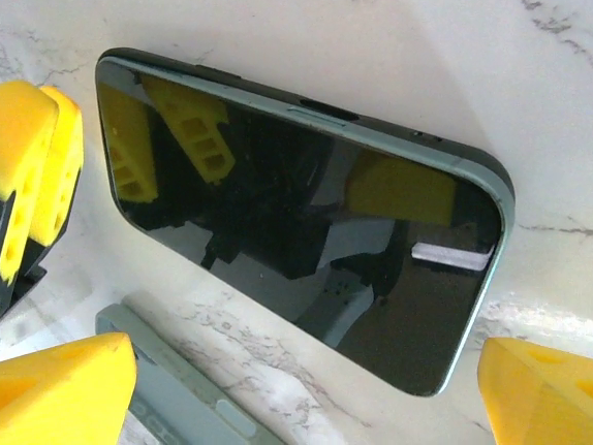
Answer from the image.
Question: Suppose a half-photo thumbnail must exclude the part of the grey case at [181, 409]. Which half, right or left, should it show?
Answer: right

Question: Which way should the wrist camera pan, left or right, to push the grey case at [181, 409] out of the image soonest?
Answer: right

